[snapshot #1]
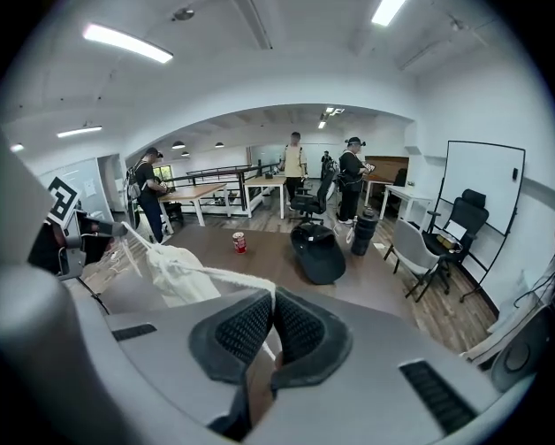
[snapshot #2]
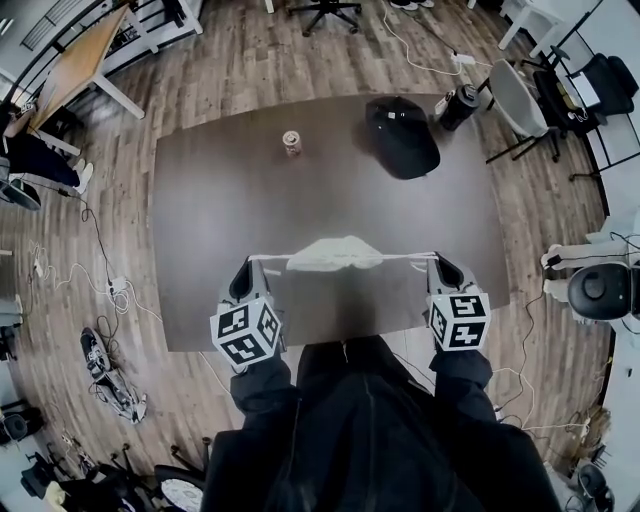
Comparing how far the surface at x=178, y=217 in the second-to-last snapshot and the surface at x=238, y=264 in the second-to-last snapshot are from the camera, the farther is the surface at x=178, y=217 in the second-to-last snapshot.
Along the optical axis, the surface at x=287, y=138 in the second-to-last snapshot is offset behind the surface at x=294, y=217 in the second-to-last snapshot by 188cm.
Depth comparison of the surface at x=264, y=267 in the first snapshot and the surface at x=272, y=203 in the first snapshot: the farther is the surface at x=272, y=203 in the first snapshot.
